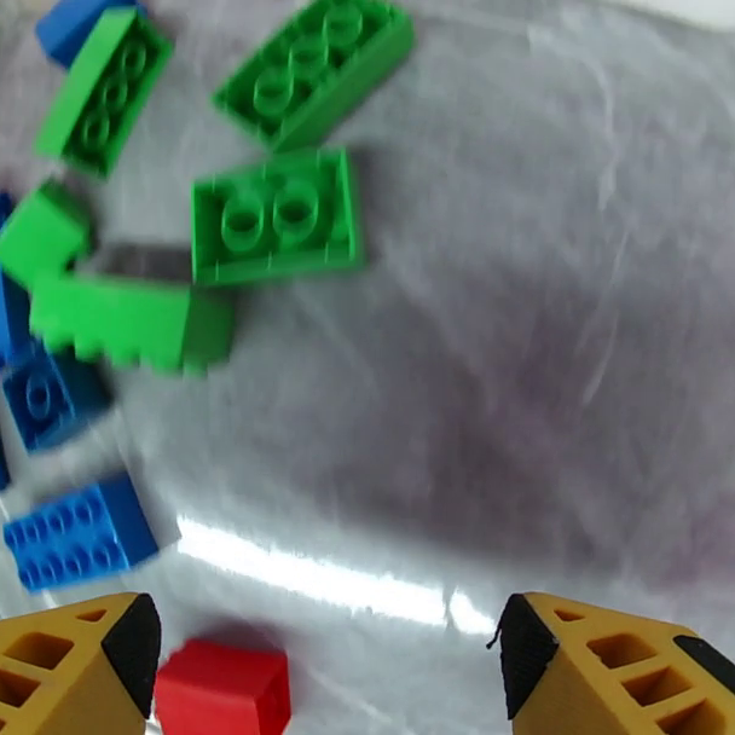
**Moving forward 3 centimeters along where it's aimed, does the hand stay short of the loose red brick near (224, 690)?**
No

**What's the image-vertical offset of the loose red brick near (224, 690) from the gripper's line in the wrist camera?**
Down by 6.4 centimeters

**How far do the fingertips need to slide left or right to match up with the loose red brick near (224, 690)?**
Left by 3.3 centimeters

